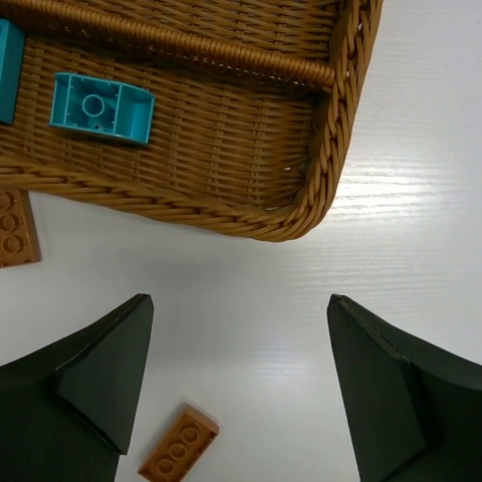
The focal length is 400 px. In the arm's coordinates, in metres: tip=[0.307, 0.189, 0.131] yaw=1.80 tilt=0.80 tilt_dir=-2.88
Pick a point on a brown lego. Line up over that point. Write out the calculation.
Brown lego: pixel (5, 210)
Spot straight below the gripper: (247, 263)
Error right in the picture ~ -0.173 m
Error up in the picture ~ 0.040 m
Picture right, in the arm's axes = (cos(yaw), sin(yaw)) = (cos(1.80), sin(1.80)) = (-0.227, 0.974)
Picture up, in the arm's axes = (-sin(yaw), cos(yaw)) = (-0.974, -0.227)
Move = error right * picture right + error up * picture up = -0.173 * (-0.227, 0.974) + 0.040 * (-0.974, -0.227) = (0.000, -0.178) m
Target = tip + move = (0.307, 0.189) + (0.000, -0.178) = (0.307, 0.011) m
Length of the move = sqrt(0.000**2 + (-0.178)**2) = 0.178 m
Already lined up (within 0.02 m)? 0.178 >= 0.02, so no
